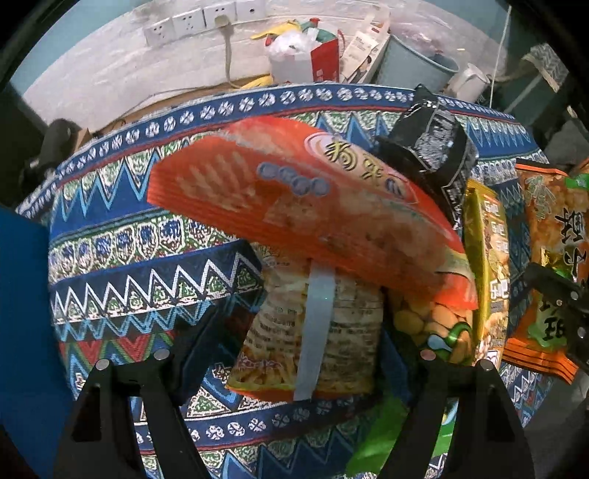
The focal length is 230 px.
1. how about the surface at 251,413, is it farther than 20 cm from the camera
no
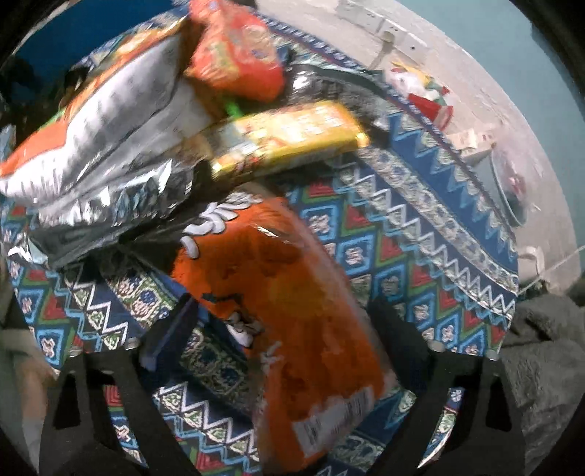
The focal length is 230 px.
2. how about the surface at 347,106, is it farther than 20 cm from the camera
no
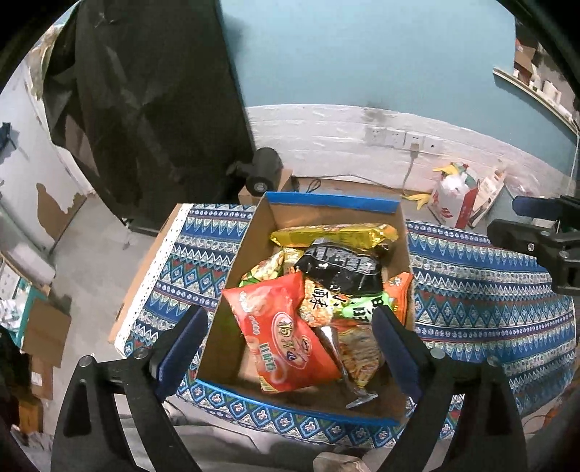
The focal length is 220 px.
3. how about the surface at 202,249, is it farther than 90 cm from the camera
no
